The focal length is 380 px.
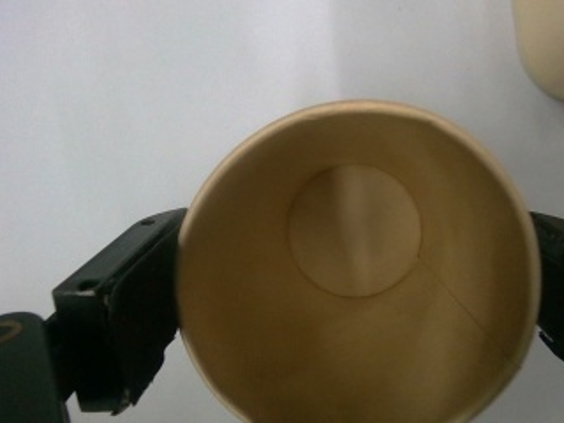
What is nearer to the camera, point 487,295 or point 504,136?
point 487,295

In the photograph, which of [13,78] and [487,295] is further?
[13,78]

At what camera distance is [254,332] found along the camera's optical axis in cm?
9.1

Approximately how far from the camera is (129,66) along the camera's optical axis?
0.169 metres

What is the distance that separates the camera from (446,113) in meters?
0.144

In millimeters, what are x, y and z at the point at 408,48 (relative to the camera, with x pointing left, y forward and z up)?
(-49, 145, 63)

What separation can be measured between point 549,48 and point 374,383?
117 millimetres

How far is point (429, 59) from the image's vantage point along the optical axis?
0.144m

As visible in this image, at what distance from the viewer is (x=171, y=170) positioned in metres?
0.170

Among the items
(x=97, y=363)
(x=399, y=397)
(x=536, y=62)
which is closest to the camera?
(x=97, y=363)

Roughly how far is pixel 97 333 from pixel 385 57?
13.5cm

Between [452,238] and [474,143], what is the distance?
0.146ft

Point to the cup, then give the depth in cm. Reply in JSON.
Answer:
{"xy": [360, 265], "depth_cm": 15.2}

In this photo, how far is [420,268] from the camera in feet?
0.428

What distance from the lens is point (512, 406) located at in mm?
149

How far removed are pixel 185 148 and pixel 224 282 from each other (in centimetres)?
9.4

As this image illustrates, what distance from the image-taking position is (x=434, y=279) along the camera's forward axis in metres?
0.109

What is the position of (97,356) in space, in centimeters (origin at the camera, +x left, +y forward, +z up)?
(2.9, 6.3, -2.3)
